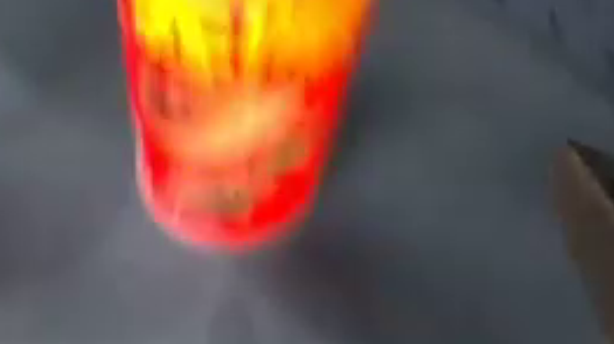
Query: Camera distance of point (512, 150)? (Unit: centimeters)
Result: 30.6
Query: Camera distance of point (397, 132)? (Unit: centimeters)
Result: 30.1
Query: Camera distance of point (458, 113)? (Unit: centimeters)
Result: 31.0
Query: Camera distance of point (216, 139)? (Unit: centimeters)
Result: 18.2
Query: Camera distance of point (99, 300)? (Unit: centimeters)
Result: 25.0
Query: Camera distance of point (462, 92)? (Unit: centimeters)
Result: 31.5
